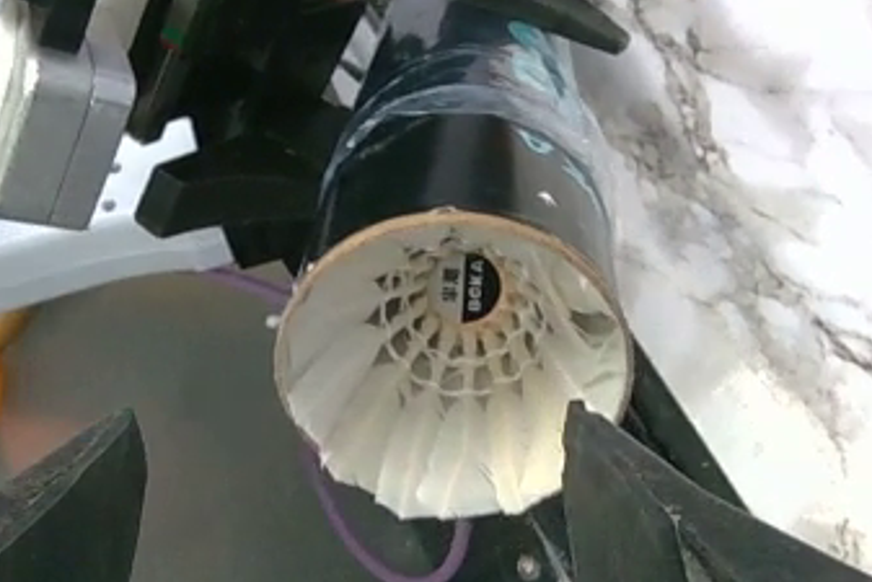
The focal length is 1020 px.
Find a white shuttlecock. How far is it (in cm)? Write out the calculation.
Pixel: (441, 342)
Edges: (350, 483), (547, 236)
Span in the image = sqrt((547 - 350)^2 + (483 - 236)^2) = 316 px
Real span ≈ 6.1 cm
Depth = focal length * real span / span in the image = 1020 * 6.1 / 316 = 19.7 cm
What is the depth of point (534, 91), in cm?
23.4
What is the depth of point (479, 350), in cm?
20.2
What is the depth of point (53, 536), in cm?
10.9
